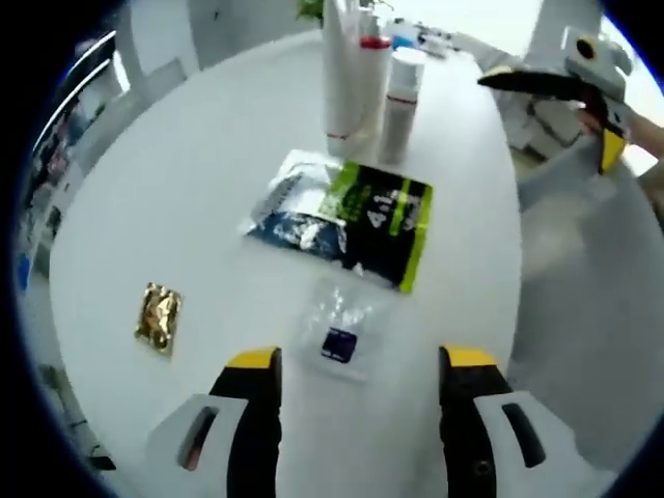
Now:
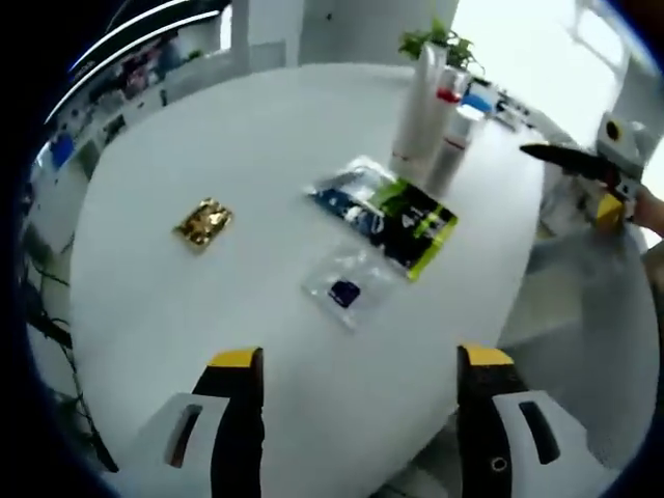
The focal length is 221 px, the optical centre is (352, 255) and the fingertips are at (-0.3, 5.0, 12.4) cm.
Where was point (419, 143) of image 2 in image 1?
[356, 111]
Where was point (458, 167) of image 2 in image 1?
[412, 124]
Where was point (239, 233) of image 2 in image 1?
[195, 318]
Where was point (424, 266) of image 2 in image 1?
[416, 268]
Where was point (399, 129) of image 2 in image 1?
[327, 102]
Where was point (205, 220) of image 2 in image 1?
[156, 312]
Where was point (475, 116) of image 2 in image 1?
[420, 59]
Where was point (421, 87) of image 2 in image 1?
[339, 43]
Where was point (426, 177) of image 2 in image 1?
[378, 149]
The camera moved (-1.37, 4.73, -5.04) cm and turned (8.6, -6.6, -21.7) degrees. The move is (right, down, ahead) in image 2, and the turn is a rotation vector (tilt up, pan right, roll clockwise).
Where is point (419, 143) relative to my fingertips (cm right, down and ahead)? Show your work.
Match in image 1: (356, 111)
Lens distortion: large, but it mostly cancels out here
With the camera's turn undone = (356, 111) rotated by (-8.6, 6.6, 21.7) degrees = (424, 167)
Parallax in y = 167 - 143 = 24 px
Pixels from centre = 167 - 255 = -88 px
Depth = (focal length * move down - pixels from centre * move ahead) / parallax = (221 * 4.73 - (-88) * (-5.04)) / 24 = (1045.33 - 443.52) / 24 = 601.81 / 24 = 25.1 cm
Right of the camera ≈ 8.7 cm
Down from the camera ≈ -14.4 cm
Offset = (right, down, depth) - fingertips = (8.7, -14.4, 25.1) - (-0.3, 5.0, 12.4) = (9.0, -19.4, 12.7) cm
Between the fingers? no
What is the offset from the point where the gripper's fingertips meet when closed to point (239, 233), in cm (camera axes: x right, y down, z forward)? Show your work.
Match in image 1: (195, 318)
Lens distortion: large, but it mostly cancels out here
With the camera's turn undone = (195, 318) rotated by (-8.6, 6.6, 21.7) degrees = (209, 292)
Parallax in y = 292 - 233 = 59 px
Pixels from centre = 292 - 255 = 37 px
Depth = (focal length * move down - pixels from centre * move ahead) / parallax = (221 * 4.73 - 37 * (-5.04)) / 59 = (1045.33 - (-186.48)) / 59 = 1231.81 / 59 = 20.9 cm
Right of the camera ≈ -11.9 cm
Down from the camera ≈ -2.3 cm
Offset = (right, down, depth) - fingertips = (-11.9, -2.3, 20.9) - (-0.3, 5.0, 12.4) = (-11.6, -7.3, 8.5) cm
Between the fingers? no
